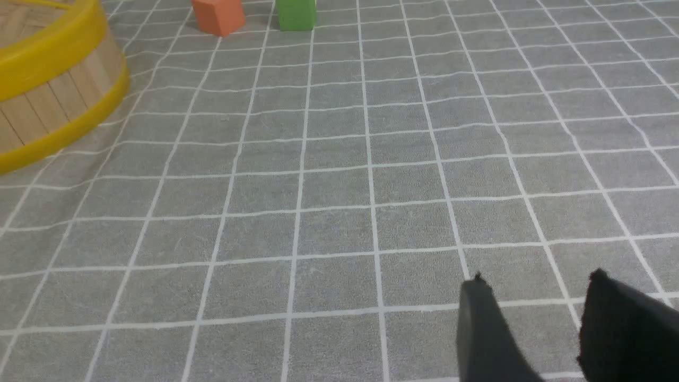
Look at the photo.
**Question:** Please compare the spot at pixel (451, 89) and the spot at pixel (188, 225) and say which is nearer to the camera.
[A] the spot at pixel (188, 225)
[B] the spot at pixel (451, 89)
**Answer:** A

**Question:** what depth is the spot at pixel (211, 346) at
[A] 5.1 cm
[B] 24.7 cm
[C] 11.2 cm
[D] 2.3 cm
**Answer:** B

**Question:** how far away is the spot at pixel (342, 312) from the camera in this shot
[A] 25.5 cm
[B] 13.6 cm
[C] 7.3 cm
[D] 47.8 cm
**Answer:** A

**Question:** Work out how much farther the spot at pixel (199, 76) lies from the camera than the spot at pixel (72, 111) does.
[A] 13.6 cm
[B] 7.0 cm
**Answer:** B

